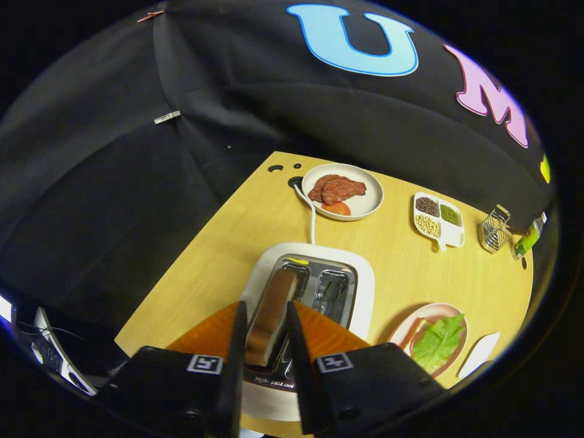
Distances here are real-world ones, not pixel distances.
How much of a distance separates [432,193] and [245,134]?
647 mm

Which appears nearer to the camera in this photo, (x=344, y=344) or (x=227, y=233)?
(x=344, y=344)

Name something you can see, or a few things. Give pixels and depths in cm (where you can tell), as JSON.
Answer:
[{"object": "small wire basket", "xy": [495, 230]}, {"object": "leafy greens", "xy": [439, 343]}, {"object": "round plate", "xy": [369, 203], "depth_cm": 46.4}, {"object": "divided dish", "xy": [439, 222], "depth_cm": 39.8}, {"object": "pink plate", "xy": [409, 323], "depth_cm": 25.6}, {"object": "toaster", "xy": [360, 286], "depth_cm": 16.9}]

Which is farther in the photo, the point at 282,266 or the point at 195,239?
the point at 195,239

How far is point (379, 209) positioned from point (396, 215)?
4.6 cm

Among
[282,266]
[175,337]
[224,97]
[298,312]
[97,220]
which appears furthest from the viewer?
[224,97]

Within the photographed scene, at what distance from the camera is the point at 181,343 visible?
7.0 centimetres

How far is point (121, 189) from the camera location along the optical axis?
0.444 m

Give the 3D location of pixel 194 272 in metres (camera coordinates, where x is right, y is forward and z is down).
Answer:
(-0.192, 0.357, 0.123)

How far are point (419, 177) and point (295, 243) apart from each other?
0.564 m

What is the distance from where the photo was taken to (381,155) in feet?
1.800

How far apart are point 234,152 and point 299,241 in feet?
1.705

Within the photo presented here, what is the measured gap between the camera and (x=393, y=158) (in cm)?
53.5

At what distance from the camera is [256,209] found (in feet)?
1.565

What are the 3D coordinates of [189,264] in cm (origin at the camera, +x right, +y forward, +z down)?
(-21.1, 37.0, 10.8)

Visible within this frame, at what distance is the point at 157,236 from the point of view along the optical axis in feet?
1.979

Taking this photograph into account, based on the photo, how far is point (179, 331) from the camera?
0.266 meters

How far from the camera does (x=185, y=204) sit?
0.683 m
